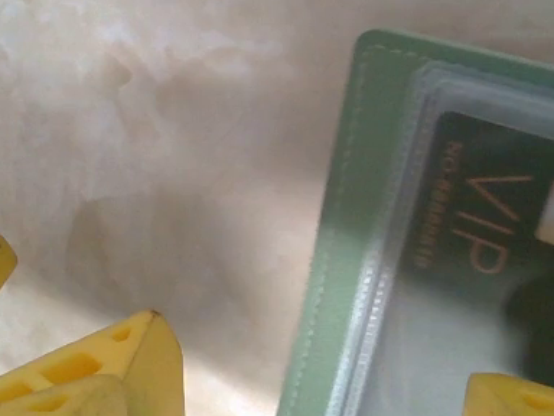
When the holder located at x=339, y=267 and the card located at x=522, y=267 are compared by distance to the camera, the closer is the card.
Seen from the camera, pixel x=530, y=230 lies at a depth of 9.5 cm.
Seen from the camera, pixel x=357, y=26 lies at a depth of 11.8 cm.
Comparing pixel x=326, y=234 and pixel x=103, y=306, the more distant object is pixel x=103, y=306.
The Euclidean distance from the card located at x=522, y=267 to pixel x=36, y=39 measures 17.1 cm.
